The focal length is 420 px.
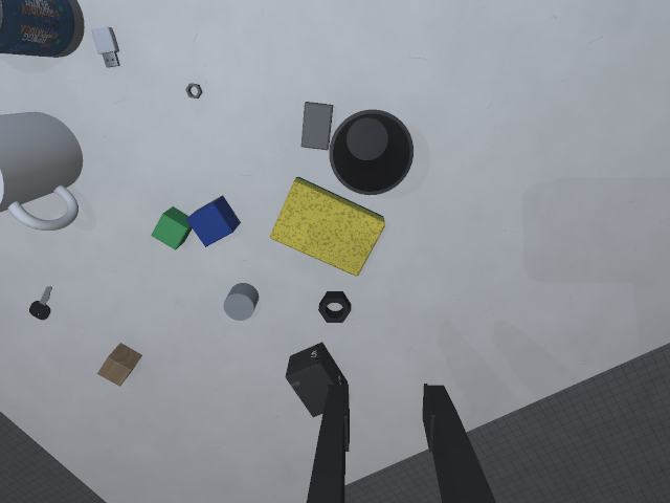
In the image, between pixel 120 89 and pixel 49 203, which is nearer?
pixel 120 89

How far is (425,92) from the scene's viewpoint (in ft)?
1.33

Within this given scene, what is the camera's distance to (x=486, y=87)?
40.2 centimetres

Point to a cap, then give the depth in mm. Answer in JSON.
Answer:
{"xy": [241, 302], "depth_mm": 468}

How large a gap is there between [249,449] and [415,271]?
0.34 m

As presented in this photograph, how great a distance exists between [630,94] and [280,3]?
33.9 centimetres

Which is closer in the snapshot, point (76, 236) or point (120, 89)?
point (120, 89)

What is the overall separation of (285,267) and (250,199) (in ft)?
0.28

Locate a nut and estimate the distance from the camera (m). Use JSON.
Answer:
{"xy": [331, 313], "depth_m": 0.491}

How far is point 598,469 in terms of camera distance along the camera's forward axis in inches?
59.05

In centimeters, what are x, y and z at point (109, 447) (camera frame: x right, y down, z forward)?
(-31.7, 27.6, 59.4)

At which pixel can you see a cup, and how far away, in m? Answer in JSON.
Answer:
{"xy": [371, 152], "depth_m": 0.425}

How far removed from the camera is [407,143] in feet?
1.11

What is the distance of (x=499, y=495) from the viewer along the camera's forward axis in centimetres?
156.3

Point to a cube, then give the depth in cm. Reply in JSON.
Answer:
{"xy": [214, 221], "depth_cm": 42.6}

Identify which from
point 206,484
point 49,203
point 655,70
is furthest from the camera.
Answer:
point 206,484

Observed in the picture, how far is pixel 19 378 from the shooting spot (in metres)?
0.55

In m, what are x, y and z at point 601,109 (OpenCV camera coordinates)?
(0.256, -0.136, 0.406)

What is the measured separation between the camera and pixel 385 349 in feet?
1.69

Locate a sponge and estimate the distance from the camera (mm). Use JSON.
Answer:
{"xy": [328, 226], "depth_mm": 432}

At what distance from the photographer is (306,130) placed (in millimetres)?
401

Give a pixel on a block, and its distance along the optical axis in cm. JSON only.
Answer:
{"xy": [316, 126], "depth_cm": 40.0}

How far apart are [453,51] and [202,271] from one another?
348mm
